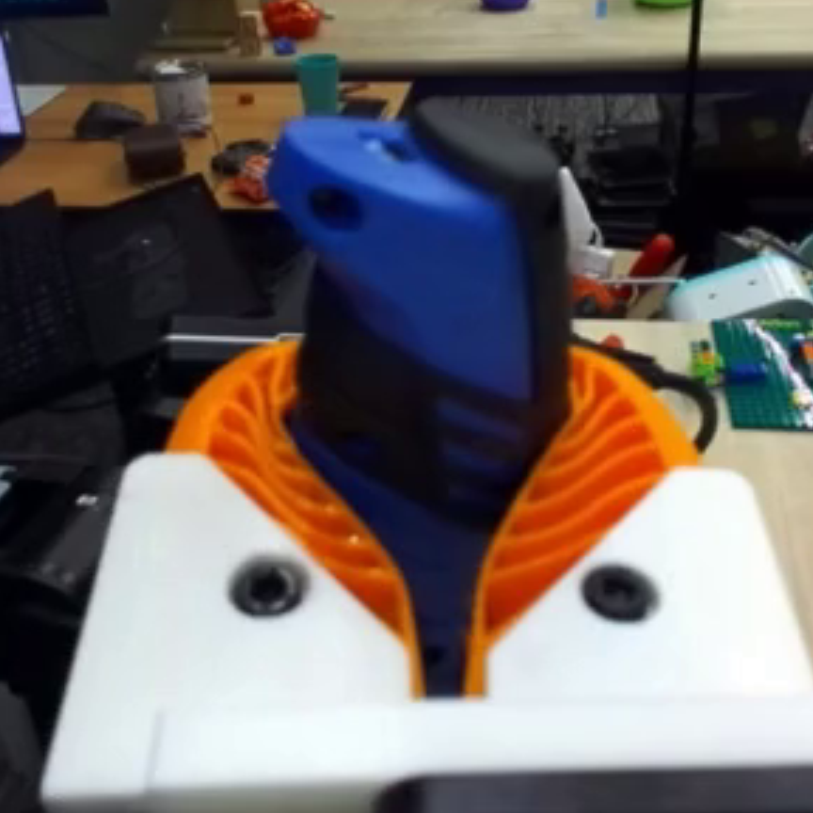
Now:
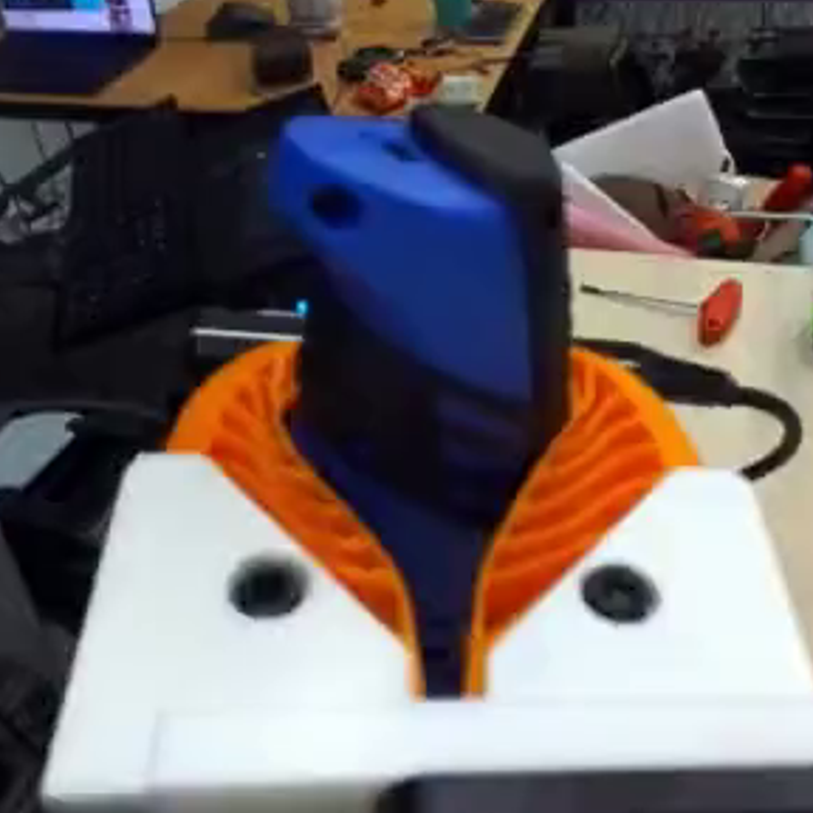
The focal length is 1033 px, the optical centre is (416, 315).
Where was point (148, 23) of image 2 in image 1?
[13, 124]
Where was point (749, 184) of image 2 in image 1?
[616, 255]
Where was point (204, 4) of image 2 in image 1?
[71, 104]
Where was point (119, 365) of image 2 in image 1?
out of view
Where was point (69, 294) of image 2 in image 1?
out of view
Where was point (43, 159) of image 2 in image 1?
out of view
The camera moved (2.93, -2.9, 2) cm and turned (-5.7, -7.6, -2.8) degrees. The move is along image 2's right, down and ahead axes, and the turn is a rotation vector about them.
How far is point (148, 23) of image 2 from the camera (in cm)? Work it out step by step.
In image 1: (13, 124)
Lens distortion: small
Without the rotation = (13, 124) rotated by (5.7, 7.6, 2.8) degrees = (168, 9)
Disparity in x = 168 - 148 = 20 px
Pixels from centre = 168 - 416 = -248 px
Depth = (focal length * move right - pixels from centre * move ahead) / disparity = (1033 * 2.93 - (-248) * 2) / 20 = (3026.69 - (-496)) / 20 = 3522.69 / 20 = 176.1 cm
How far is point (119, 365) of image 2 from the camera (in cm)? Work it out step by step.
In image 1: out of view, so can't triangulate
Depth ≈ 234.4 cm
